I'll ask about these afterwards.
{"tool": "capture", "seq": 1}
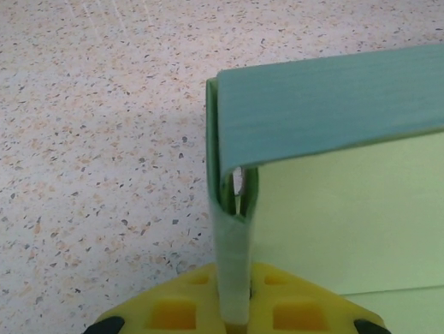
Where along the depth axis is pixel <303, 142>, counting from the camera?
around 2.0 inches
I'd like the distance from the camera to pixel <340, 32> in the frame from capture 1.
around 9.3 inches
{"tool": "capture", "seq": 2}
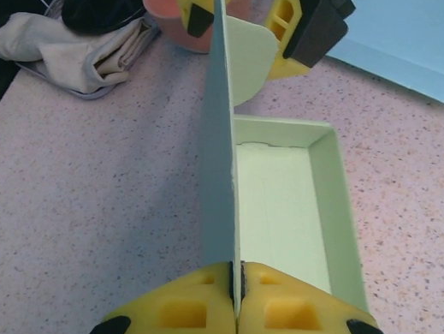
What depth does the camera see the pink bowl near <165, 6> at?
around 14.9 inches
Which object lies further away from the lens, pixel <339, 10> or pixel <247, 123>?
pixel <247, 123>
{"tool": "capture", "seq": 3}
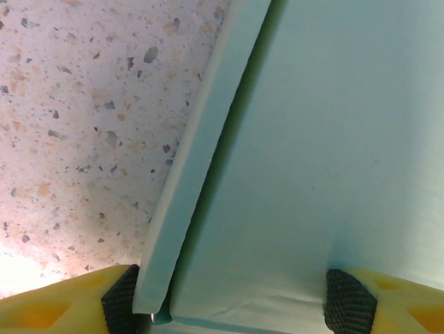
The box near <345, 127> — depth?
around 4.3 inches
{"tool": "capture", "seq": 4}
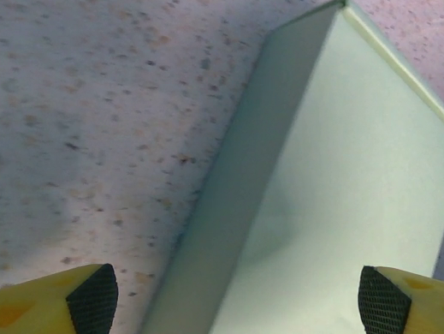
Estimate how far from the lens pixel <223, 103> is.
around 5.4 inches
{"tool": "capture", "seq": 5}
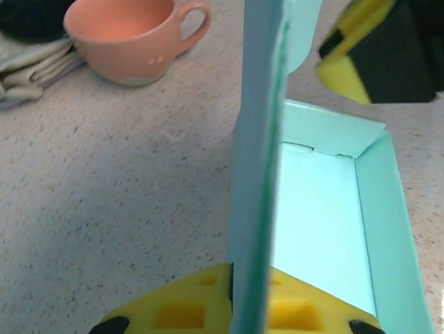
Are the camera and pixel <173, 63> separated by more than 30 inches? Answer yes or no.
no
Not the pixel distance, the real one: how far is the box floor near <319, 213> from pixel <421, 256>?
around 3.7 inches
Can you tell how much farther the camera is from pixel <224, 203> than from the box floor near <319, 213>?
around 2.3 inches
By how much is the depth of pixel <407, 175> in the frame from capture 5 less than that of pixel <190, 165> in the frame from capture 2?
2.2 inches
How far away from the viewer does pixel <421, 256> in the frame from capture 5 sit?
around 9.8 inches
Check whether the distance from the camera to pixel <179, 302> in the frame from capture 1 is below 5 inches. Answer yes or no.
yes
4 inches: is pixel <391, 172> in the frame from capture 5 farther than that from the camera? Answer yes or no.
yes
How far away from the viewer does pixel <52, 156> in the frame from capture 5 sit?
around 13.4 inches
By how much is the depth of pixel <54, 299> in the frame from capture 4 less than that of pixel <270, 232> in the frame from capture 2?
7.2 inches
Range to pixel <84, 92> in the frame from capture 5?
around 15.4 inches
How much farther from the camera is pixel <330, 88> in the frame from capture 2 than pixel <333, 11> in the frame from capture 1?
3.2 inches
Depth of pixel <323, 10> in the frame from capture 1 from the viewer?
around 10.0 inches
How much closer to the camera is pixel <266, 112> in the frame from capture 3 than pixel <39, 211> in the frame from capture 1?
3.1 inches
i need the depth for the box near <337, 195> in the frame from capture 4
around 4.5 inches
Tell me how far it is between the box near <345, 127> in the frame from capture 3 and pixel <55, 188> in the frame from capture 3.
around 3.7 inches
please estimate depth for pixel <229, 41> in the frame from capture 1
around 9.6 inches
